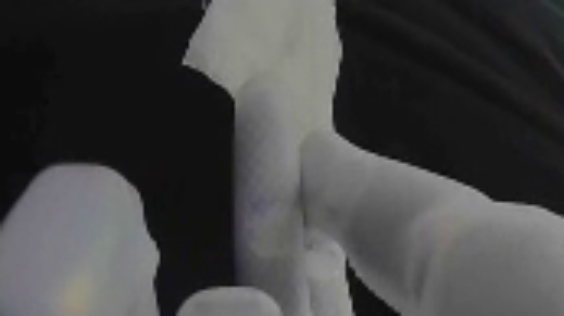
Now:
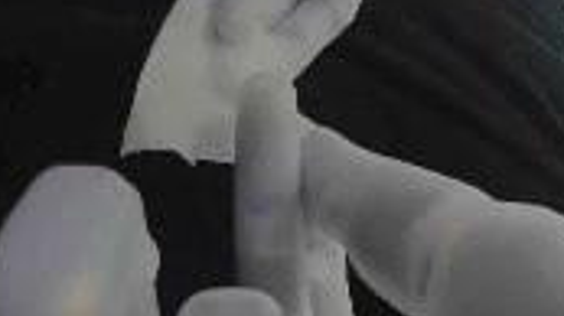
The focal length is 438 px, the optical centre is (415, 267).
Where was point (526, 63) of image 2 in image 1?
[535, 25]
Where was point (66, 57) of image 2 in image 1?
[82, 45]
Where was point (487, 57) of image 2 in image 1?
[496, 20]
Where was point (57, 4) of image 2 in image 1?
out of view
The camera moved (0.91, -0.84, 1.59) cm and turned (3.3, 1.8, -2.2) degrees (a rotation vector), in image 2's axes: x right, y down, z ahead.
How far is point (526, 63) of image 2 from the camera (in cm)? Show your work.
In image 1: (535, 25)
Lens distortion: too large to triangulate
Estimated depth ≈ 146.5 cm
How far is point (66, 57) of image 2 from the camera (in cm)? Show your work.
In image 1: (82, 45)
Lens distortion: too large to triangulate
Estimated depth ≈ 52.2 cm
